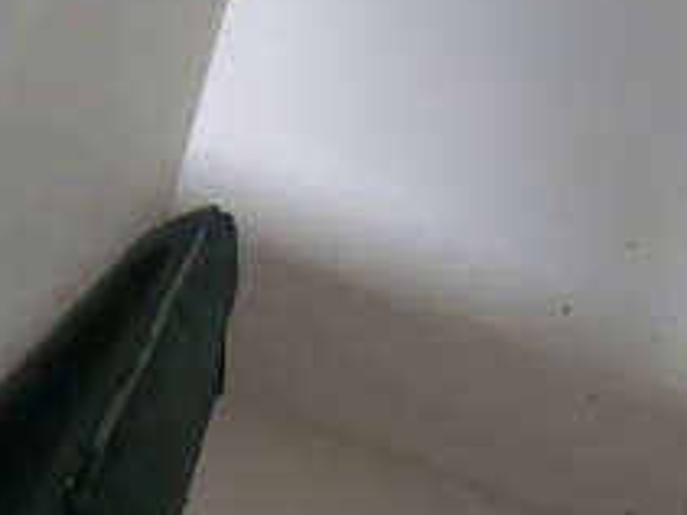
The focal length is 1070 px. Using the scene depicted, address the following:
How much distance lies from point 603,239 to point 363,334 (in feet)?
0.29

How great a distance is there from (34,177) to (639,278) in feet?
0.60

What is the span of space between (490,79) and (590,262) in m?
0.07

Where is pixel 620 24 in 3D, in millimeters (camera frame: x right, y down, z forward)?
(88, -75, 333)

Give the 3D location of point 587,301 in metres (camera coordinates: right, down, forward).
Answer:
(0.081, 0.015, 0.349)

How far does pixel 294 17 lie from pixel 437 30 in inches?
1.88

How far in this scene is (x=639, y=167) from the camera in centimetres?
33.7

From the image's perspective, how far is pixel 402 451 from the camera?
14.58 inches

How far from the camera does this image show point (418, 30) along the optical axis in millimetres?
351

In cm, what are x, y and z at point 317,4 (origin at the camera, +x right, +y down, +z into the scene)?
(-0.8, -8.3, 35.9)

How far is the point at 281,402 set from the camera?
1.255 ft

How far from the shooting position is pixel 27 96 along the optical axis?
28.5 centimetres

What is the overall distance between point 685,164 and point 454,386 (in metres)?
0.11

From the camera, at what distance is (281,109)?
36.9cm

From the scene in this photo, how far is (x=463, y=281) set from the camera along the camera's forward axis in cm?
36.0

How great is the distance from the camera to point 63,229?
12.84 inches

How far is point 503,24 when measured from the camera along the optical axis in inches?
13.52

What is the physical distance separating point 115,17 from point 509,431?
0.585 feet
